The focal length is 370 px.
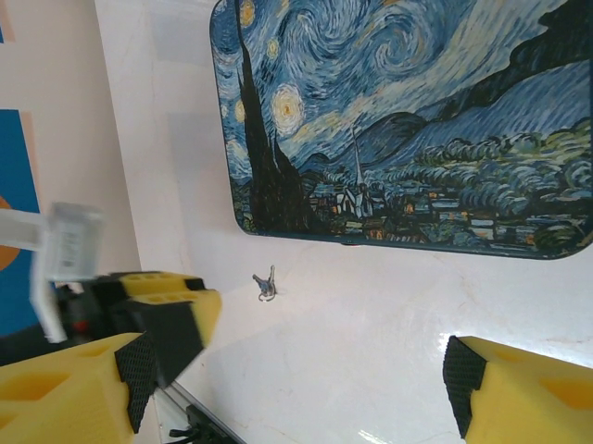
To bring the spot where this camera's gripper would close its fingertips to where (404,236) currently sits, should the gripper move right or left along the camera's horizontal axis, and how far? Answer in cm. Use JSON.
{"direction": "right", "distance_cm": 3.8}

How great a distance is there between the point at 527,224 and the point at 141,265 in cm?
65.8

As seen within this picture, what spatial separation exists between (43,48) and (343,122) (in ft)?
2.34

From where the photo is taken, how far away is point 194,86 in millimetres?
388

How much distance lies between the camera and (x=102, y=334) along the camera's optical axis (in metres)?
0.21

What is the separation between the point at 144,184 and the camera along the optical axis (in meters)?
0.57

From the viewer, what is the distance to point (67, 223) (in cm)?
20.4

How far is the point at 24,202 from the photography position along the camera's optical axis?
1.985ft

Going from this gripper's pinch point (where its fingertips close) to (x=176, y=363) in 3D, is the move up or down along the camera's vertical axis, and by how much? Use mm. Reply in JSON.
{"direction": "down", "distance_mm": 57}

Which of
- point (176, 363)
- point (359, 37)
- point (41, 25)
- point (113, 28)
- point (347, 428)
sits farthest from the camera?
point (41, 25)

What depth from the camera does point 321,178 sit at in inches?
6.17

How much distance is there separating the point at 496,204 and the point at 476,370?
49mm

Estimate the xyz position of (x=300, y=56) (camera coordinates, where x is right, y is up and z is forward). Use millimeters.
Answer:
(3, 70, 154)

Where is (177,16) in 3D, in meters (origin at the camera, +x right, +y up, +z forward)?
(-0.127, 0.223, 0.391)

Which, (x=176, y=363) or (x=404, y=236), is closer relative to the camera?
(x=404, y=236)

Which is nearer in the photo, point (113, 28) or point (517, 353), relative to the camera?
point (517, 353)

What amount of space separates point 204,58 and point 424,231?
0.32 m

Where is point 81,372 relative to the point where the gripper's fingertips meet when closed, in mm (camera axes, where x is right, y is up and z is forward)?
(-43, 4, -24)

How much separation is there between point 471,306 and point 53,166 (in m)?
0.69

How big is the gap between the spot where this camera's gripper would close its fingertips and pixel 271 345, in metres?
0.28

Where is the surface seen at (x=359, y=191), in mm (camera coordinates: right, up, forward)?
(25, 12, 142)

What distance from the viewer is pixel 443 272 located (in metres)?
0.20

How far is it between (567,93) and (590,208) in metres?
0.03

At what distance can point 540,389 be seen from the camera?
67 millimetres

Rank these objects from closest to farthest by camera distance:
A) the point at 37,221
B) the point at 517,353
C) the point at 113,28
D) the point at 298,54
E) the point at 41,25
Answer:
the point at 517,353 → the point at 298,54 → the point at 37,221 → the point at 113,28 → the point at 41,25

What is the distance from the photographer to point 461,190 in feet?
0.36

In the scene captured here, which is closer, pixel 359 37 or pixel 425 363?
pixel 359 37
